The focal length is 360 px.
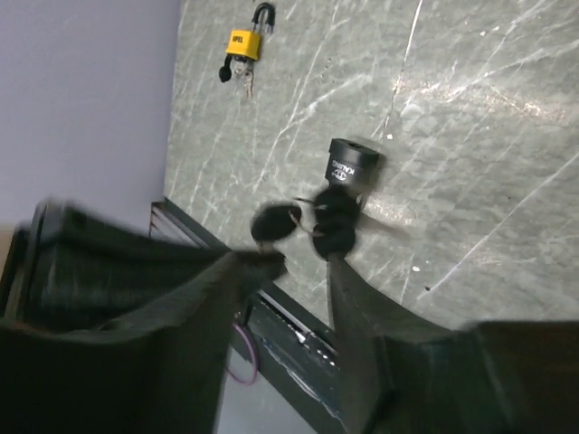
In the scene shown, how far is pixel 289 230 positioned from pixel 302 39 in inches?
13.77

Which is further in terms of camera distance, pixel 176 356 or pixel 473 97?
pixel 473 97

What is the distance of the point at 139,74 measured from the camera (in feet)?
2.28

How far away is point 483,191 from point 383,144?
0.12 meters

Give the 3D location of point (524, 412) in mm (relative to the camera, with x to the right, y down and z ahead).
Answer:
(19, 16, 29)

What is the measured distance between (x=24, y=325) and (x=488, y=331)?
0.16 meters

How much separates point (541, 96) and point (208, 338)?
31.6 centimetres

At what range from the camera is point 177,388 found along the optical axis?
2.64 inches

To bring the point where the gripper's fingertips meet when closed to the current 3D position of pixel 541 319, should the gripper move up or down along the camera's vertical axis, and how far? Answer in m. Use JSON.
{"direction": "down", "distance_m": 0.069}

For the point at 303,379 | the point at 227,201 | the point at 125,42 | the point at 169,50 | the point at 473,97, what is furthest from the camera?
the point at 169,50

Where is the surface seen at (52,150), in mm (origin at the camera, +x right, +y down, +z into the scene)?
(-446, -118, 646)

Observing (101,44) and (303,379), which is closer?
(303,379)

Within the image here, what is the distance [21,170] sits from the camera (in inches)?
24.63

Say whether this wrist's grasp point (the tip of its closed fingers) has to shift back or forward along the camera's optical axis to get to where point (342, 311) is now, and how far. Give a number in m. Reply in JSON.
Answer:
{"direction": "back", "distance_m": 0.062}

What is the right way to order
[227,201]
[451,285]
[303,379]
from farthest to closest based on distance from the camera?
[227,201] > [303,379] > [451,285]

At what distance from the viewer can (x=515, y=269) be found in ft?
1.00

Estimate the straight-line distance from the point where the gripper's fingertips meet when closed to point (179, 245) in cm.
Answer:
7.4

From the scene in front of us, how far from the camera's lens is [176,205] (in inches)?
29.64

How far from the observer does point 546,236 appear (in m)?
0.29

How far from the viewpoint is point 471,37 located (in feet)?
1.03

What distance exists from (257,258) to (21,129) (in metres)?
0.62

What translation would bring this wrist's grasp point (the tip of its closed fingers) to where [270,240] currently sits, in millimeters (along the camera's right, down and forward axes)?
(-9, -5, 49)

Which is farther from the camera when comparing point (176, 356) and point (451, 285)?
point (451, 285)

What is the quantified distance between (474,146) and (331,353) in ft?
1.01

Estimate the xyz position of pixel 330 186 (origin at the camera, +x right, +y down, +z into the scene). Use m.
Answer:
(0.040, -0.032, 0.409)

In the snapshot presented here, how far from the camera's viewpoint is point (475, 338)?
1.29 inches

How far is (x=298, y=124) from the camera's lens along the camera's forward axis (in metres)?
0.48
